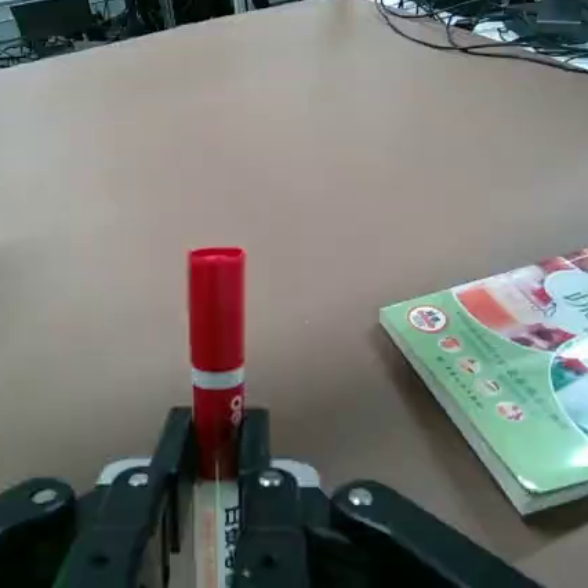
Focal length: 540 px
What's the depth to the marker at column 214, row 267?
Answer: 5.3 inches
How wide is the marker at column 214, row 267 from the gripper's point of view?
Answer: 0.5 inches
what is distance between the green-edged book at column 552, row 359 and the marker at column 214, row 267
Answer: 12.4 inches
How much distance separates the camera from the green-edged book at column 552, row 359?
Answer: 14.1 inches
